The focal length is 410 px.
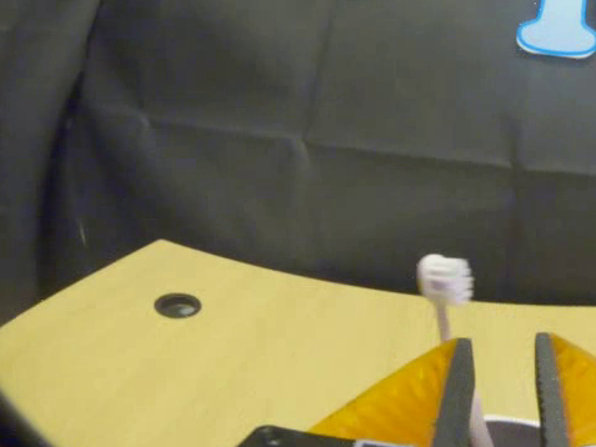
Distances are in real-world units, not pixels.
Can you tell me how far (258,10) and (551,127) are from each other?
0.528 m

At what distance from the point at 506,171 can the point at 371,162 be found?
0.660 ft

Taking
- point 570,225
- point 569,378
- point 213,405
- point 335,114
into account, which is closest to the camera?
point 569,378

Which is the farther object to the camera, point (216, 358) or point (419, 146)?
point (419, 146)

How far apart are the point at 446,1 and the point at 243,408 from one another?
629 mm

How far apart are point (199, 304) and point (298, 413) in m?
0.225

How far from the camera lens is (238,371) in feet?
1.236

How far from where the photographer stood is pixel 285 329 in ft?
1.484

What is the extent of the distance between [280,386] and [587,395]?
0.319 meters

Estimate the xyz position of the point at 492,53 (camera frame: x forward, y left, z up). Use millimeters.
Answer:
(466, -260, 276)

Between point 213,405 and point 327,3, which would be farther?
point 327,3

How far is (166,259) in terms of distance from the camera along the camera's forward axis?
0.637 metres

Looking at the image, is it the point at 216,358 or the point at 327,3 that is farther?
the point at 327,3

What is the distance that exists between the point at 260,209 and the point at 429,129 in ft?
1.058

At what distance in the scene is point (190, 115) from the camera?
69.7 centimetres

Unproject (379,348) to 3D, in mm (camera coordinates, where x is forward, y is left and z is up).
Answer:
(409, -74, -153)

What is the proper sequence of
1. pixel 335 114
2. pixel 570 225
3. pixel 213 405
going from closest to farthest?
pixel 213 405 → pixel 570 225 → pixel 335 114

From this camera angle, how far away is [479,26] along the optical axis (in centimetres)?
46.5

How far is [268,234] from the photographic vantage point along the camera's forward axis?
0.702 metres

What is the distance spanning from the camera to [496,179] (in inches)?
19.96

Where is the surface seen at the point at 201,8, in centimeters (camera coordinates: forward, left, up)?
(63.9, 22.7, 41.2)

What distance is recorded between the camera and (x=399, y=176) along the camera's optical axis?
572 millimetres

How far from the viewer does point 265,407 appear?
1.076ft
